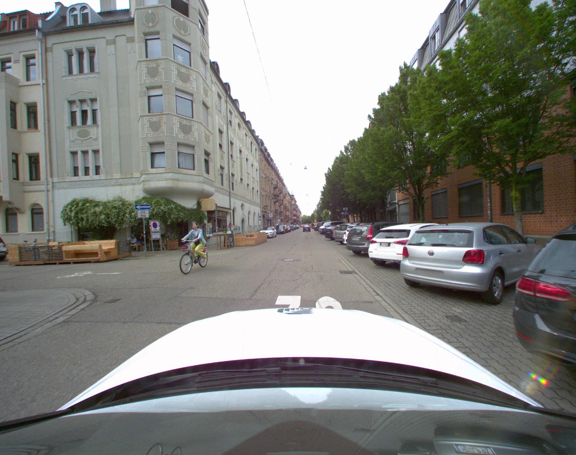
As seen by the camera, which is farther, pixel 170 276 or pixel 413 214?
pixel 413 214

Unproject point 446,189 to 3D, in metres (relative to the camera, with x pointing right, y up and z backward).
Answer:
(13.07, 3.07, -18.27)

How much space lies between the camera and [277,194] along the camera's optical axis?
52.9 m

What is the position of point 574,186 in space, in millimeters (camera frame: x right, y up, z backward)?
(12539, 1742, -9570)

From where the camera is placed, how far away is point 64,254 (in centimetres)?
1113

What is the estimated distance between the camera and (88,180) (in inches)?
607

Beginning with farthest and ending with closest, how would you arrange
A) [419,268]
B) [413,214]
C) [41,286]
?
[413,214]
[41,286]
[419,268]

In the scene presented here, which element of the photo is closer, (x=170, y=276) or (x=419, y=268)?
(x=419, y=268)

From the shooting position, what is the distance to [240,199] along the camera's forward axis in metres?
26.7

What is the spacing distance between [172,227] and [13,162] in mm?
12266

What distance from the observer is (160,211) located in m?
13.7

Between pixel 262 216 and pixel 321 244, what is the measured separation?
61.5 feet

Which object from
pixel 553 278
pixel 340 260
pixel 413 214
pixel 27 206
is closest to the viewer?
pixel 553 278

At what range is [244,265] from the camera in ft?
27.3

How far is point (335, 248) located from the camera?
13500mm

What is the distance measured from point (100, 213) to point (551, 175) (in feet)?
82.5

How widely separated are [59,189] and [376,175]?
76.6ft

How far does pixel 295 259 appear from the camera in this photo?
9606 millimetres

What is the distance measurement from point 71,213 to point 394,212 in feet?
108

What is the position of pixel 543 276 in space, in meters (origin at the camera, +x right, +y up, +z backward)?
(2.20, -0.43, -1.88)

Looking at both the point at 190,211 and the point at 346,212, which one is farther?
the point at 346,212

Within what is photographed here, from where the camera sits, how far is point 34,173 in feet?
53.1

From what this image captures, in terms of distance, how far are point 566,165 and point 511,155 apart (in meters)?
3.80
